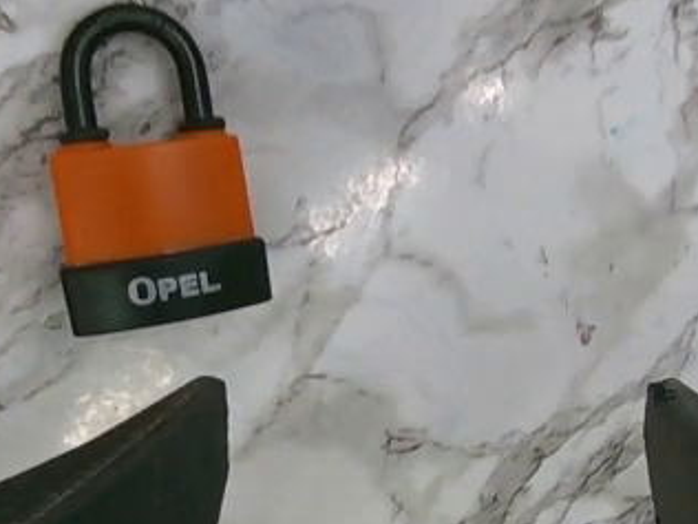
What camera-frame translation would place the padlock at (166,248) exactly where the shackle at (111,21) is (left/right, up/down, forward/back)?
Left by 1.3 centimetres, up by 5.2 centimetres, back by 0.1 centimetres.
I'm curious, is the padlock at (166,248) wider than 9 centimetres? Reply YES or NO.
NO.
